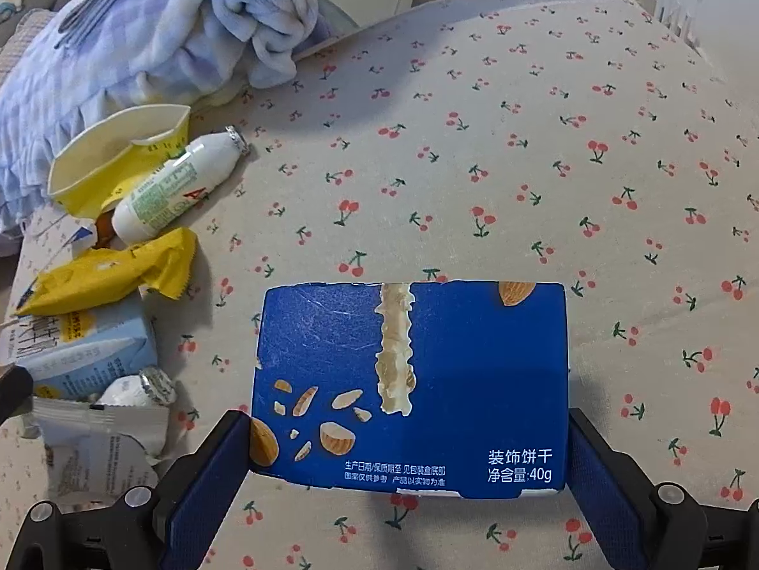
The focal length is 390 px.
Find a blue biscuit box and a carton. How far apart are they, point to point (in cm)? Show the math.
Blue biscuit box: at (418, 388), depth: about 10.2 cm
Carton: at (74, 353), depth: about 16.3 cm
Difference across the image: about 19.0 cm
Depth difference = 16.3 - 10.2 = 6.1 cm
Straight-line distance = sqrt(difference across the image^2 + depth difference^2) = sqrt(19.0^2 + 6.1^2) = 20.0 cm
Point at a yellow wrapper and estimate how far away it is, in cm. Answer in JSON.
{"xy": [102, 275], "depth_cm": 17.7}
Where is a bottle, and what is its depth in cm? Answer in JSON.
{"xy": [187, 177], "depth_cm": 23.0}
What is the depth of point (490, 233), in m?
0.193
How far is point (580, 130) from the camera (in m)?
0.206
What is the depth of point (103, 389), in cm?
17.4
